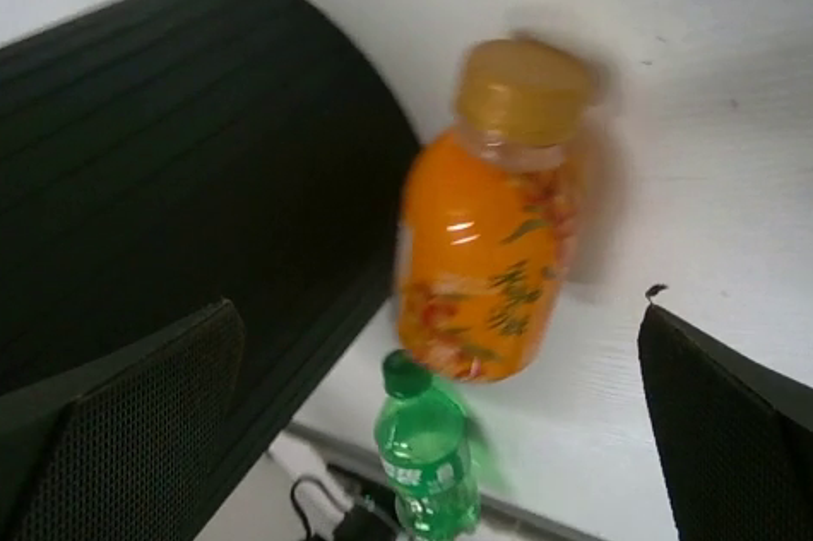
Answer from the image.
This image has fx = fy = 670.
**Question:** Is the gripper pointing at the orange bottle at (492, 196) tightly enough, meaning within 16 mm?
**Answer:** Nope.

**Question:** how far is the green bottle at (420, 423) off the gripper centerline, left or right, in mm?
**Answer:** 26 to the left

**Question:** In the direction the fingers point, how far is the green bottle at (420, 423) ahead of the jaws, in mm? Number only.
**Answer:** 102

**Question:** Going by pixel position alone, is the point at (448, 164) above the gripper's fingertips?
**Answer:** Yep.

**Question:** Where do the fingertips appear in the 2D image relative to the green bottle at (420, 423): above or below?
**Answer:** Above.

